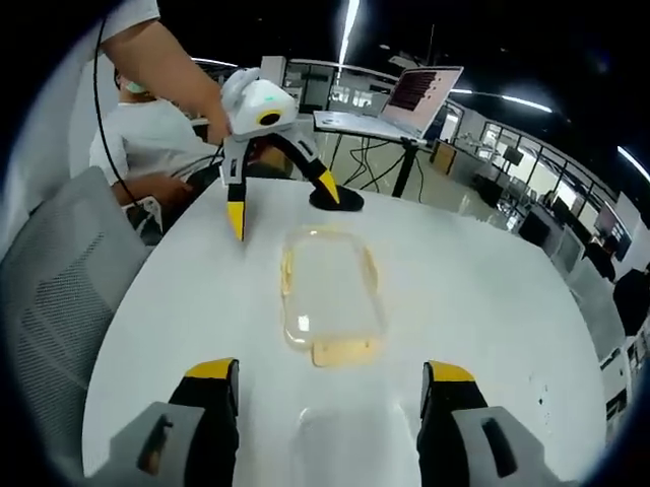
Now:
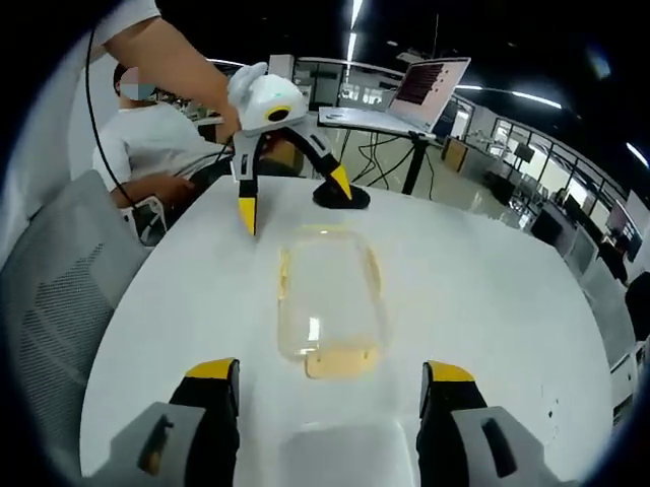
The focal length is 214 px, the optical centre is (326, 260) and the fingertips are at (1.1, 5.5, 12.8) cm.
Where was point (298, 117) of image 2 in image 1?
[287, 122]
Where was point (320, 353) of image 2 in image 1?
[325, 343]
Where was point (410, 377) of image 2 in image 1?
[410, 365]
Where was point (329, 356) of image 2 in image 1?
[334, 346]
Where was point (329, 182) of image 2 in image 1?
[318, 186]
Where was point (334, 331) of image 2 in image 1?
[335, 325]
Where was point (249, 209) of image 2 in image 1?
[237, 213]
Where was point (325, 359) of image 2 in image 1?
[330, 348]
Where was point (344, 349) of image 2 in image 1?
[347, 340]
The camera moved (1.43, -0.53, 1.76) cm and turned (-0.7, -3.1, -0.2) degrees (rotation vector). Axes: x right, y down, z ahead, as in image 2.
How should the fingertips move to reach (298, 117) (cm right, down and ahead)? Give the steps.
Same point in image 1: (287, 122)
Lens distortion: too large to triangulate
Estimated depth ≈ 20.7 cm
Right of the camera ≈ -3.3 cm
Down from the camera ≈ -16.7 cm
From the fingertips = (right, down, depth) − fingertips = (-3.3, -16.7, 20.7) − (1.1, 5.5, 12.8) = (-4.4, -22.2, 7.9) cm
Between the fingers? no
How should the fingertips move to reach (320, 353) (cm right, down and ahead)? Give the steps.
Same point in image 1: (325, 343)
Lens distortion: small
Corrected for the turn = (325, 343) rotated by (0.7, 3.1, 0.2) degrees = (336, 340)
Disparity in x = 336 − 320 = 16 px
Pixels from centre = 336 − 326 = 10 px
Depth = (focal length × move right − pixels from centre × move ahead) ÷ disparity = (214 × 1.43 − 10 × 1.76) ÷ 16 = (306.02 − 17.6) ÷ 16 = 288.42 ÷ 16 = 18.0 cm
Right of the camera ≈ -0.6 cm
Down from the camera ≈ 8.4 cm
From the fingertips = (right, down, depth) − fingertips = (-0.6, 8.4, 18.0) − (1.1, 5.5, 12.8) = (-1.7, 2.9, 5.2) cm
Between the fingers? no
